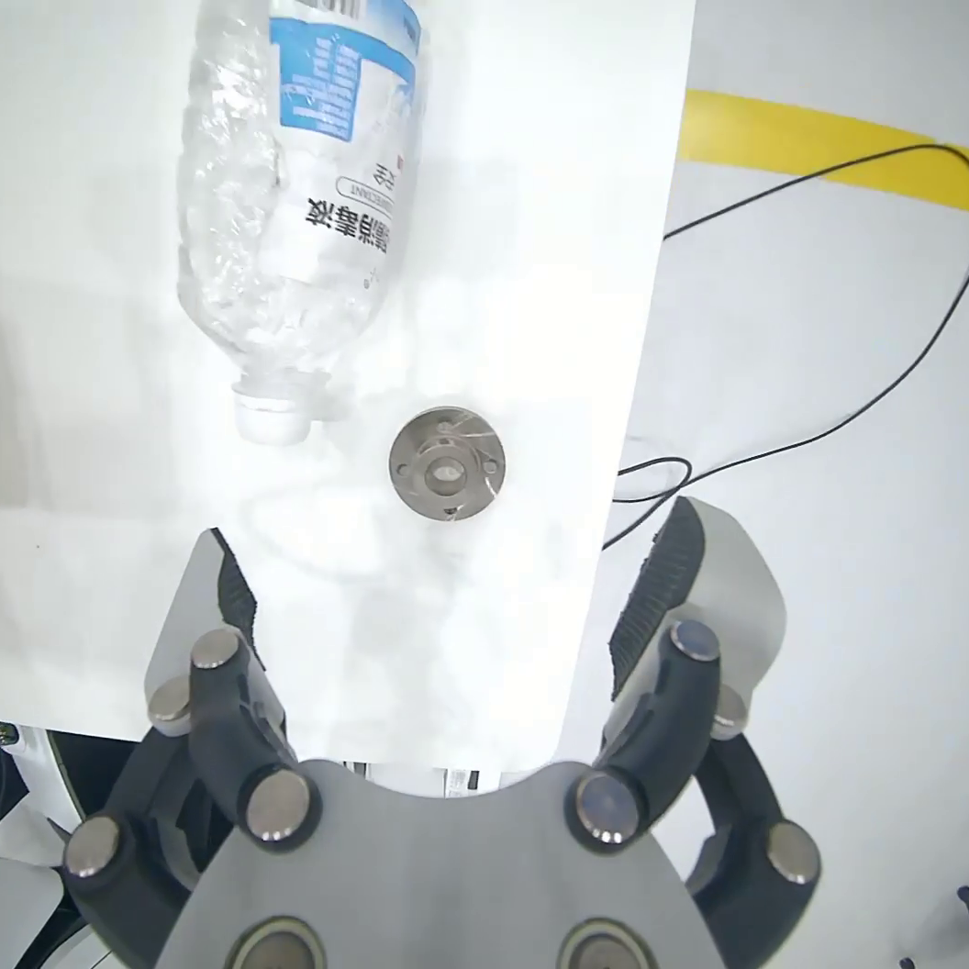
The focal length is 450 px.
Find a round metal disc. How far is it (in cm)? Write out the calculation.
Position in the image: (448, 462)
Opposite edges: (389, 464), (505, 464)
Apparent size = 505 - 389 = 116 px
True size: about 5.6 cm
Depth = focal length * true size / apparent size = 450 * 5.6 / 116 = 21.7 cm
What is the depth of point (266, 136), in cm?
13.0
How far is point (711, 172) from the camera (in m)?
0.700
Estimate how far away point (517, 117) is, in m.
0.171
